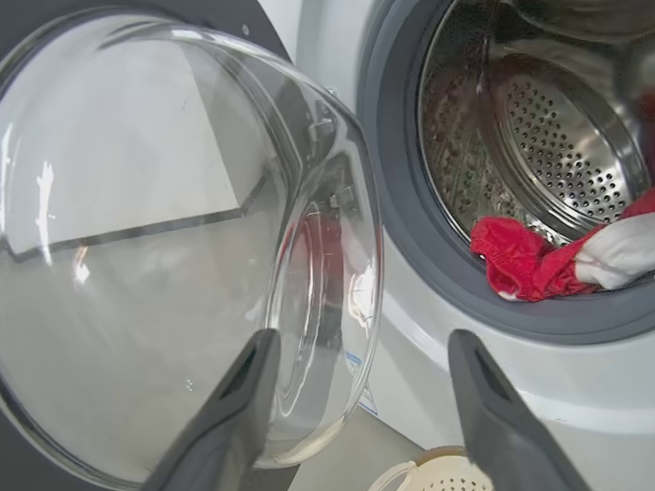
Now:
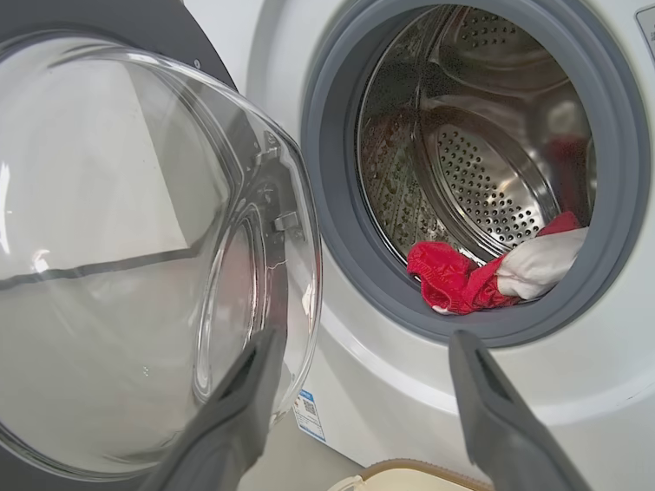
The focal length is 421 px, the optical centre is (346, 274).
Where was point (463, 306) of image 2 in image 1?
[534, 293]
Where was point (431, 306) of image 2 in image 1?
[497, 291]
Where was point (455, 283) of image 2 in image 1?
[524, 266]
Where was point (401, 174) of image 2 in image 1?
[464, 133]
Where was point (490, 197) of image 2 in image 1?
[565, 158]
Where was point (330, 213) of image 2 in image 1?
[386, 188]
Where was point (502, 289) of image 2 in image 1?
[581, 276]
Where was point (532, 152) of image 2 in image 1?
[618, 107]
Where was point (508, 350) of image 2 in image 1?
[585, 348]
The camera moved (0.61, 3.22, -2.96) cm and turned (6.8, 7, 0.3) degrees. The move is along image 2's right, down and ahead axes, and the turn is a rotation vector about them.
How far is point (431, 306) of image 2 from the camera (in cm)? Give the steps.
Same point in image 1: (497, 291)
Lens distortion: small
Corrected for the turn = (497, 291) rotated by (-6.8, -7, -0.3) degrees = (443, 339)
Shift in y = 339 - 306 = 33 px
Pixels from centre = 339 - 274 = 65 px
Depth = (focal length · move down - pixels from centre · move ahead) / shift = (421 · 3.22 - 65 · (-2.96)) / 33 = (1355.62 - (-192.4)) / 33 = 1548.02 / 33 = 46.9 cm
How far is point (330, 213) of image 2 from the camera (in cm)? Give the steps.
Same point in image 1: (386, 188)
Lens distortion: small
Corrected for the turn = (386, 188) rotated by (-6.8, -7, -0.3) degrees = (334, 239)
Shift in y = 239 - 213 = 26 px
Pixels from centre = 239 - 274 = -35 px
Depth = (focal length · move down - pixels from centre · move ahead) / shift = (421 · 3.22 - (-35) · (-2.96)) / 26 = (1355.62 - 103.6) / 26 = 1252.02 / 26 = 48.2 cm
